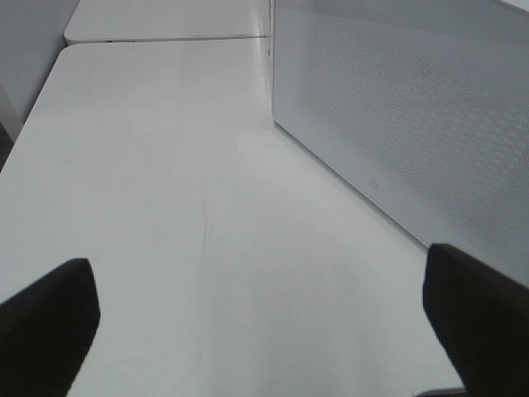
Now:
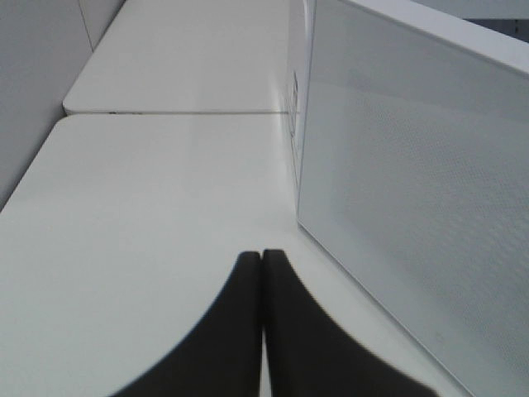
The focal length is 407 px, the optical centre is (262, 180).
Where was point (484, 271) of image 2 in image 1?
[398, 125]
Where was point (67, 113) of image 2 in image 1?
[68, 44]
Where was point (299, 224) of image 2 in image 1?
[275, 122]
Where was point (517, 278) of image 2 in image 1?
[417, 124]
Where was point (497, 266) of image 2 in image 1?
[405, 119]
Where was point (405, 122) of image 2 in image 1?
[343, 18]
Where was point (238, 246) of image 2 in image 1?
[226, 141]
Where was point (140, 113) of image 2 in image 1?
[134, 41]
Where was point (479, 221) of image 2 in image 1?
[393, 86]
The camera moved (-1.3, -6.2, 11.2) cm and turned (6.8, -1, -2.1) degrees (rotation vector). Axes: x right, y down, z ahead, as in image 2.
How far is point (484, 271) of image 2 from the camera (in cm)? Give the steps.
In image 1: (398, 125)
Lens distortion: small
Corrected for the turn = (398, 125) rotated by (-6.8, 1, 2.1) degrees = (406, 179)
Shift in y = 179 - 271 = -92 px
Pixels from centre = 179 - 180 = -1 px
Depth = (focal length * move down - pixels from centre * move ahead) / shift = (407 * (-6.2) - (-1) * 11.2) / (-92) = (-2523.4 - (-11.2)) / (-92) = -2512.2 / (-92) = 27.3 cm
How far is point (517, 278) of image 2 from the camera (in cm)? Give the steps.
In image 1: (417, 124)
Lens distortion: small
Corrected for the turn = (417, 124) rotated by (-6.8, 1, 2.1) degrees = (425, 178)
Shift in y = 178 - 278 = -100 px
Pixels from centre = 178 - 180 = -2 px
Depth = (focal length * move down - pixels from centre * move ahead) / shift = (407 * (-6.2) - (-2) * 11.2) / (-100) = (-2523.4 - (-22.4)) / (-100) = -2501 / (-100) = 25.0 cm
